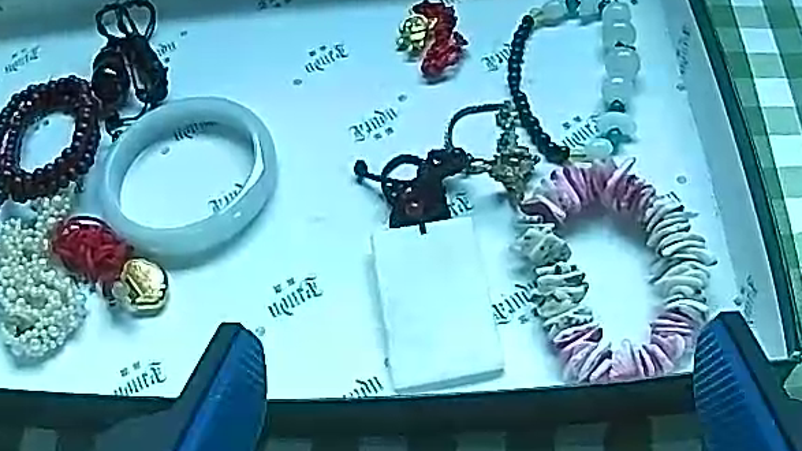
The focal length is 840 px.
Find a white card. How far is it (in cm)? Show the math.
Location: (435, 306)
Edges: (382, 317), (490, 297)
Apparent size = sqrt((490 - 382)^2 + (317 - 297)^2) = 110 px
Real size ≈ 3.4 cm
Depth = focal length * real size / apparent size = 840 * 3.4 / 110 = 26.0 cm
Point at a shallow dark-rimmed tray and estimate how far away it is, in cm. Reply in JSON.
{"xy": [719, 107], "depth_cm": 28.1}
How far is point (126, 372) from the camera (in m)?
0.247
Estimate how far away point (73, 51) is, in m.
0.345
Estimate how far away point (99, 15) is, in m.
0.355
